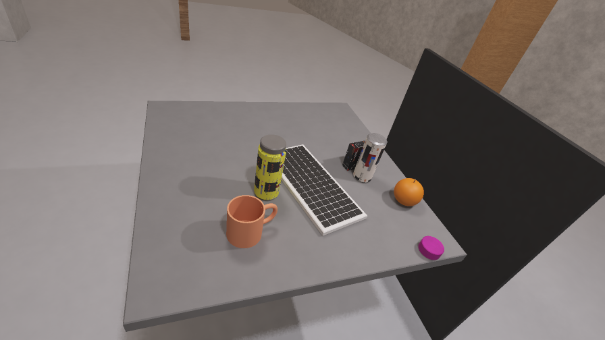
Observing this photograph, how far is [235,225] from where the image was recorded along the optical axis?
587 mm

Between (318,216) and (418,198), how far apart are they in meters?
0.266

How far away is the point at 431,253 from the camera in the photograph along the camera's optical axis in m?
0.678

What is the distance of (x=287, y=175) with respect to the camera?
798 mm

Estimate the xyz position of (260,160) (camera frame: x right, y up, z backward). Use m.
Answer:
(-0.091, 0.020, -0.671)

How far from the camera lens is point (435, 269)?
1190 millimetres

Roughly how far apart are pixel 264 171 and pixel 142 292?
318mm

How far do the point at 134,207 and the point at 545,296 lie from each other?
2013mm

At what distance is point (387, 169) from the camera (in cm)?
92.2

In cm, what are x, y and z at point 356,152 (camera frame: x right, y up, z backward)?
(14.6, 4.9, -84.4)

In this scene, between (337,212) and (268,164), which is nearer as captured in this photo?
(268,164)

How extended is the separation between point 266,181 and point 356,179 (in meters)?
0.279

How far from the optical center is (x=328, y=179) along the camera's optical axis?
0.818 m

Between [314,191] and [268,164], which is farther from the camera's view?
[314,191]

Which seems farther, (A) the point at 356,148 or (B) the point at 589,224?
(B) the point at 589,224

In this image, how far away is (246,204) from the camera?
64.7cm

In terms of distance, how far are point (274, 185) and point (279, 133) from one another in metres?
0.301

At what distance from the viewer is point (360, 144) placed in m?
0.851

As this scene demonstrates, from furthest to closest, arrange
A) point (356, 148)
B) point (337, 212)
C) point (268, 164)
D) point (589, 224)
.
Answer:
point (589, 224)
point (356, 148)
point (337, 212)
point (268, 164)

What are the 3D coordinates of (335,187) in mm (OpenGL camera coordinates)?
(85, -44, -795)

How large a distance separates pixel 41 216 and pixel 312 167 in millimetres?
1287

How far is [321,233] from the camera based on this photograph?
687mm

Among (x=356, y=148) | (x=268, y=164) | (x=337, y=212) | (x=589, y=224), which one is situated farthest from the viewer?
(x=589, y=224)
